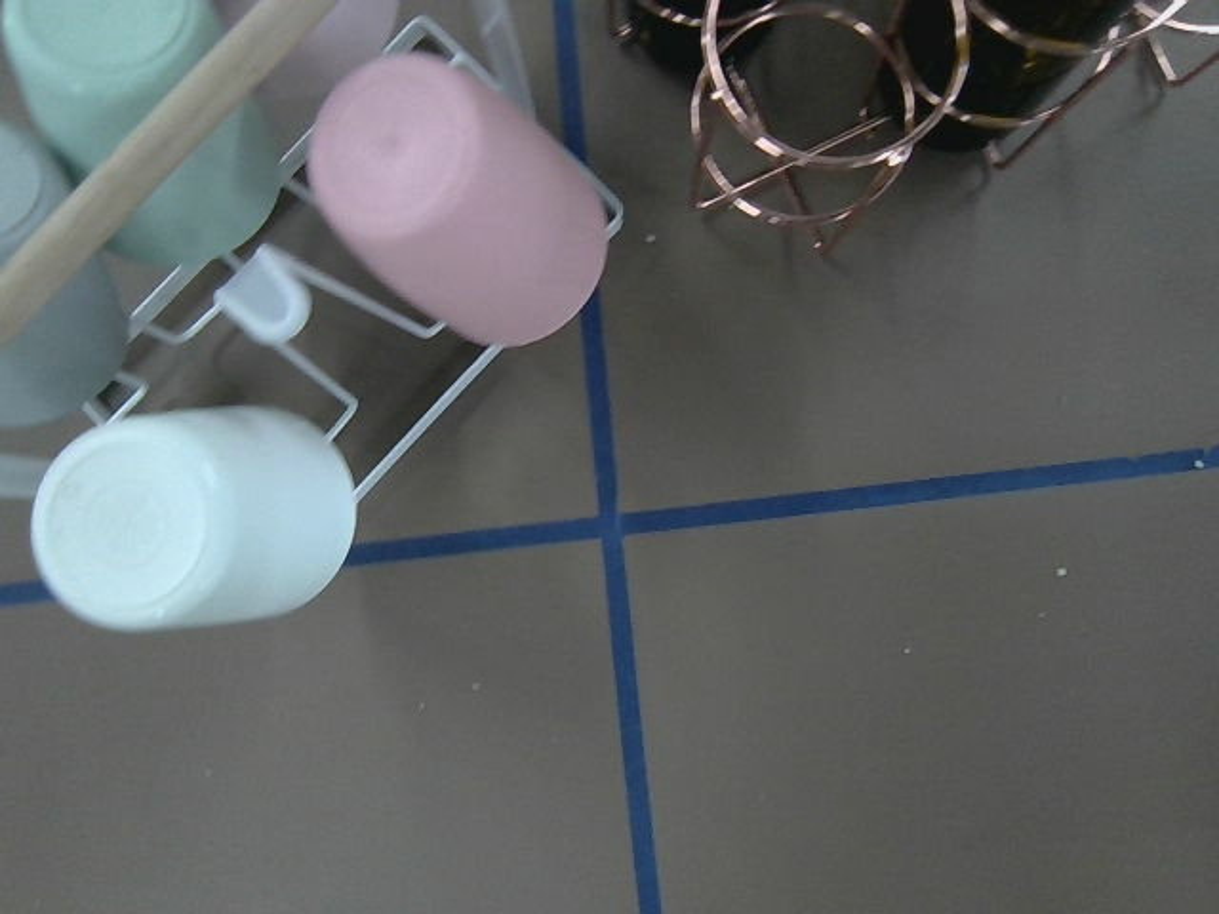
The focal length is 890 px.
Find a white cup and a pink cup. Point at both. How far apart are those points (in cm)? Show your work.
White cup: at (193, 516), depth ≈ 24.2 cm
Pink cup: at (459, 200), depth ≈ 25.9 cm
Difference across the image ≈ 11.5 cm
Depth difference = 25.9 - 24.2 = 1.7 cm
Straight-line distance = √(difference across the image² + depth difference²) = √(11.5² + 1.7²) = 11.6 cm
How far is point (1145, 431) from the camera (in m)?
0.40
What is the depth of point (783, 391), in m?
0.40
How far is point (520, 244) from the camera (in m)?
0.29
